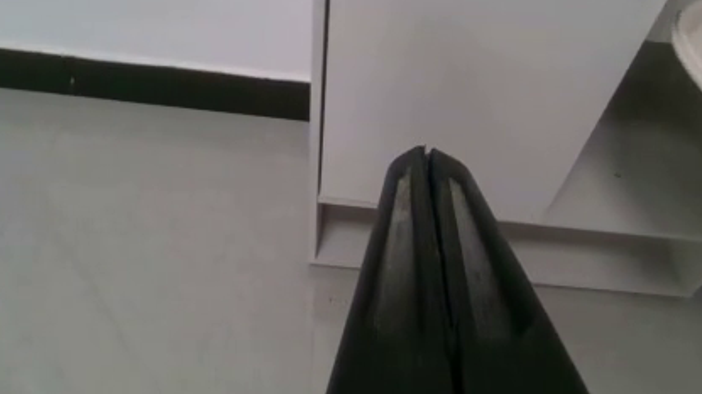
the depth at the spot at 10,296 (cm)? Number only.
60.0
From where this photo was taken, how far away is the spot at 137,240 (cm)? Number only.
65.0
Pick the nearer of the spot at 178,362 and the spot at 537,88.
spot at 537,88
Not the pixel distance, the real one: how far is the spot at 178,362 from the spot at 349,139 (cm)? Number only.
29.3
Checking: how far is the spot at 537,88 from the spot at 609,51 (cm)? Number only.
5.8
